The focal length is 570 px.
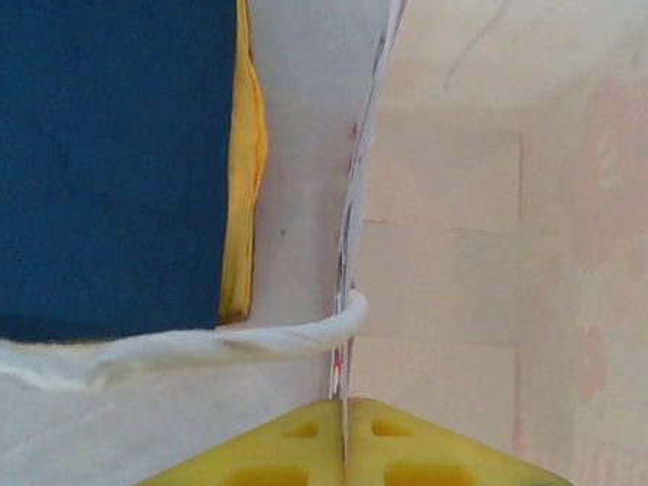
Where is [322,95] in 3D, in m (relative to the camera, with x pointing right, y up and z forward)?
(-0.001, 0.093, 0.356)

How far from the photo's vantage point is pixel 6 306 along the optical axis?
0.900 feet

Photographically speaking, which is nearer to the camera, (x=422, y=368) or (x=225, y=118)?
(x=225, y=118)

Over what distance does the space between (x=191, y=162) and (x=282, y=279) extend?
0.086 meters

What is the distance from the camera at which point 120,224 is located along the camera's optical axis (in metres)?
0.293

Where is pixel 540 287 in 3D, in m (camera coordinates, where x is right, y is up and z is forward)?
(0.128, -0.026, 0.334)

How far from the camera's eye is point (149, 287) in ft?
0.932

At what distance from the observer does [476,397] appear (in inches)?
13.39

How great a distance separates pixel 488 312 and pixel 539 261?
43mm

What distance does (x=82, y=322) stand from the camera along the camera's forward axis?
274 mm

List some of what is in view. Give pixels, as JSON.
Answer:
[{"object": "white twisted handle", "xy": [176, 352]}]

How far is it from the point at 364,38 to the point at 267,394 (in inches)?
9.09

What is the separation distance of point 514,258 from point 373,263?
9.0 centimetres

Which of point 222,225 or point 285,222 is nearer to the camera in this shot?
point 222,225

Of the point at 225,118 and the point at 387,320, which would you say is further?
the point at 387,320

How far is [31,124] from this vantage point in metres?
0.294

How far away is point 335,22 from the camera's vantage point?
36.4cm

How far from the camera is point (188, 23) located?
312mm
